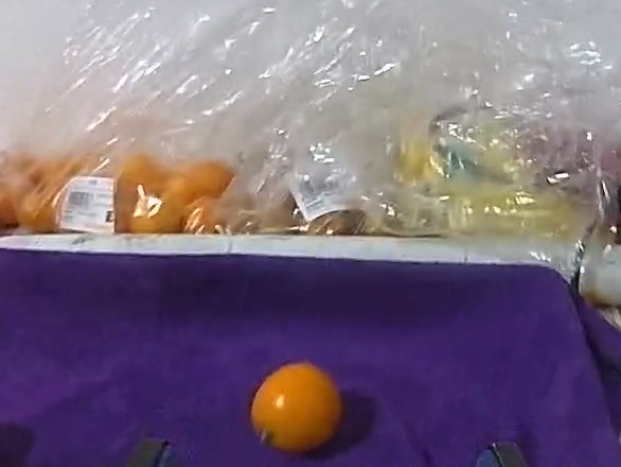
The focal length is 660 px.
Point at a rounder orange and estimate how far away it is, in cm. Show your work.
Pixel: (296, 405)
Endpoints: (265, 441), (330, 376)
Size in the image = sqrt((330 - 265)^2 + (441 - 376)^2) = 92 px
Actual size ≈ 3.5 cm
Distance from the camera = focal length * actual size / size in the image = 660 * 3.5 / 92 = 25.1 cm
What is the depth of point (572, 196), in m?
0.310
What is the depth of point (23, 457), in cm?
25.3
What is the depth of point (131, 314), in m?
0.328
